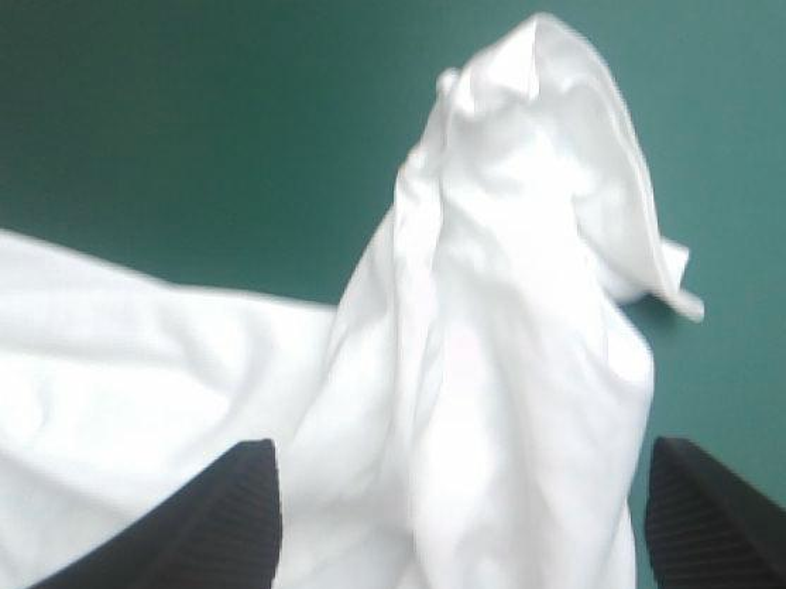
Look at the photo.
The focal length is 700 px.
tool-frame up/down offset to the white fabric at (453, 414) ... 7 centimetres down
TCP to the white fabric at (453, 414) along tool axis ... 15 centimetres
